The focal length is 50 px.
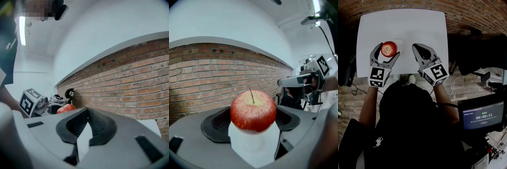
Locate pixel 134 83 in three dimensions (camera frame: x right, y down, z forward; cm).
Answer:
(40.5, -1.2, 29.2)

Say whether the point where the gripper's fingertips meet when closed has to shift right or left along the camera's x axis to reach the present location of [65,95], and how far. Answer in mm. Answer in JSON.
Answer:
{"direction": "left", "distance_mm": 271}

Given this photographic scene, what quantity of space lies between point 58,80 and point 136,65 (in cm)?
160.1

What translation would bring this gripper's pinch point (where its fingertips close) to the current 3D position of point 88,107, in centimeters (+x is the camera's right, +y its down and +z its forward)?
(4.7, 27.7, 58.4)

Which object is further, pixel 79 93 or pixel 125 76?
pixel 79 93

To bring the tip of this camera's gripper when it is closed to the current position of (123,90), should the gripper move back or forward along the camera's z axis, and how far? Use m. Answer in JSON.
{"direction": "forward", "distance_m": 0.254}

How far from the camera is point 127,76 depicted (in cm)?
33.3

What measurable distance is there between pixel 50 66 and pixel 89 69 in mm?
2299

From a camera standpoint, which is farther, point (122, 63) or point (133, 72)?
point (122, 63)

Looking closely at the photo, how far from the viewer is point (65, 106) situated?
175mm

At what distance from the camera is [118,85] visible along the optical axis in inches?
15.76

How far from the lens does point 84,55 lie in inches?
21.21

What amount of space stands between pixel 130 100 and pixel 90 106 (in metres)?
0.490

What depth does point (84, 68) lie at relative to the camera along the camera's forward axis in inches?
29.32

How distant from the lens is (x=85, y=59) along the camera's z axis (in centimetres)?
53.2

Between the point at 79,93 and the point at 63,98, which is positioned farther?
the point at 63,98

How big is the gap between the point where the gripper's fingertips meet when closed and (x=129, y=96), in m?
0.434

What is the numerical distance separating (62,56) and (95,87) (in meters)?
1.126

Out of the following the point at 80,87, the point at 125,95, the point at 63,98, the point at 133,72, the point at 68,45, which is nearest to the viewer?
the point at 133,72

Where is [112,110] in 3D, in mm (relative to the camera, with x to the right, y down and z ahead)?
(285, 275, 433)

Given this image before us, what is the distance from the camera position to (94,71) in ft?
1.979

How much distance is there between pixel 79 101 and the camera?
33.49 inches

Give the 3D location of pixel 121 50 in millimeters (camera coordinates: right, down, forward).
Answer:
(346, -337, 344)

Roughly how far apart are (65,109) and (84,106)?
652mm

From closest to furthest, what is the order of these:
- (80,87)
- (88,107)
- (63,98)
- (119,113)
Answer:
(119,113) < (88,107) < (80,87) < (63,98)

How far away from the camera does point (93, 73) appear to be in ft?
2.037

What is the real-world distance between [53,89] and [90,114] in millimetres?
2373
